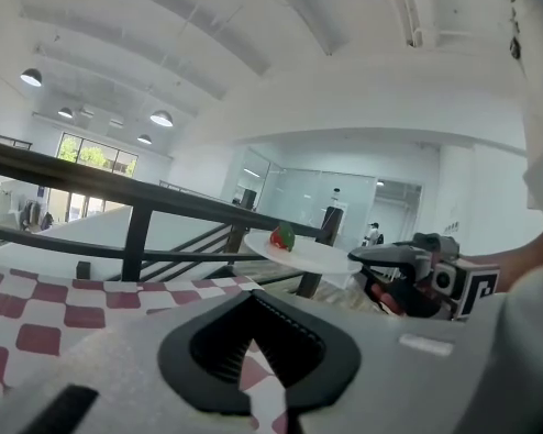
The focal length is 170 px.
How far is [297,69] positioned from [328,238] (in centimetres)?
294.6

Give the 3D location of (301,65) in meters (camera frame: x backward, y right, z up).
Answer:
(-2.385, 0.632, 2.707)

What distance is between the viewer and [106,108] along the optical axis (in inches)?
126.66

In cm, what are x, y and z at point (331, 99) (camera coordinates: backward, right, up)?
(-199.1, 86.8, 160.3)

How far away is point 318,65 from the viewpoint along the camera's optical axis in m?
2.177

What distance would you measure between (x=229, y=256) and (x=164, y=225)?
155.5cm

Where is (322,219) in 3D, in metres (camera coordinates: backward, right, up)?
(-4.202, 1.292, -0.057)

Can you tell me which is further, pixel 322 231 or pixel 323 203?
pixel 323 203

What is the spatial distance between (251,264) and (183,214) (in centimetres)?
296.5

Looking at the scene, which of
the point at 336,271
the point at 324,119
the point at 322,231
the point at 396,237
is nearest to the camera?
the point at 336,271

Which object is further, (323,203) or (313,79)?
(323,203)

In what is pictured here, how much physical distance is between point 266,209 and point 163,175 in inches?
163.75

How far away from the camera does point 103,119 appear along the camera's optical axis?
3325mm

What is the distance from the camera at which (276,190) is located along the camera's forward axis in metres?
5.203

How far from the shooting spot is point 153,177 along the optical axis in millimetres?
5182

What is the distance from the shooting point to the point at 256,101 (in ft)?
9.657

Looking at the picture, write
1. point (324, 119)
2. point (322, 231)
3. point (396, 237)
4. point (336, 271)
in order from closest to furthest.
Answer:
1. point (336, 271)
2. point (322, 231)
3. point (324, 119)
4. point (396, 237)

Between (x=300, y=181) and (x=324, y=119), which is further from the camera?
(x=300, y=181)

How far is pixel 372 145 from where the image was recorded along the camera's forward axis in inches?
135.91

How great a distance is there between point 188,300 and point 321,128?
7.664ft

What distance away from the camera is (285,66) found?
262.8 centimetres

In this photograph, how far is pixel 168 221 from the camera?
1892 millimetres

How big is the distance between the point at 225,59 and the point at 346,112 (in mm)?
2881
